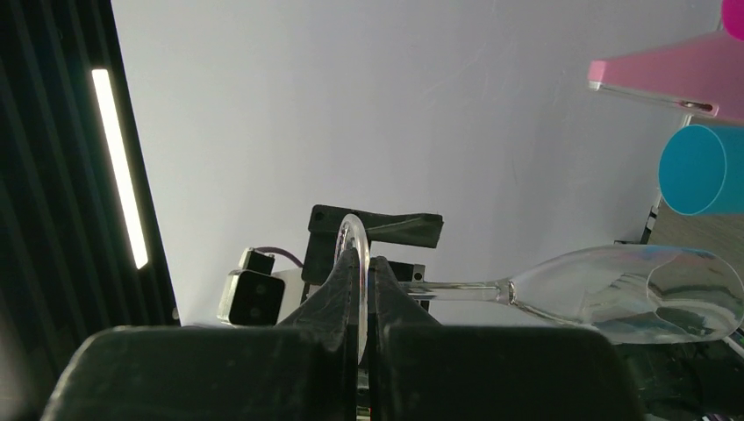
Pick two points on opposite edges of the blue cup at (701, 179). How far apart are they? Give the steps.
Actual size: about 8.3 cm
Opposite edges: (701, 125), (701, 214)
Apparent size = 214 - 125 = 89 px
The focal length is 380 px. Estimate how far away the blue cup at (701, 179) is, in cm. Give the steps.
Depth = focal length * actual size / apparent size = 380 * 8.3 / 89 = 35.4 cm
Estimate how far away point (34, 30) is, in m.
1.600
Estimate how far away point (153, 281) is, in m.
2.353
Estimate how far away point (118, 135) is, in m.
2.047
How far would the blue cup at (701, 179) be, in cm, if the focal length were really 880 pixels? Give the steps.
Depth = focal length * actual size / apparent size = 880 * 8.3 / 89 = 82.1 cm
